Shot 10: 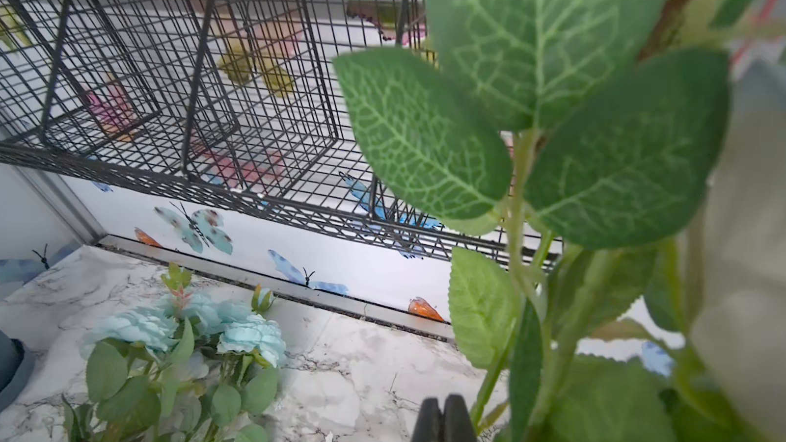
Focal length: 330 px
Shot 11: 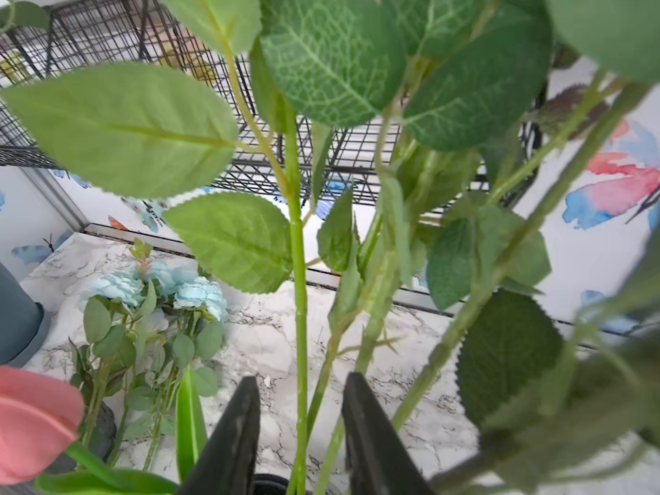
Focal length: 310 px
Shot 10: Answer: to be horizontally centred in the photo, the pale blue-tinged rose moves right.
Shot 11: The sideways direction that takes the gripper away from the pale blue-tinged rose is right.
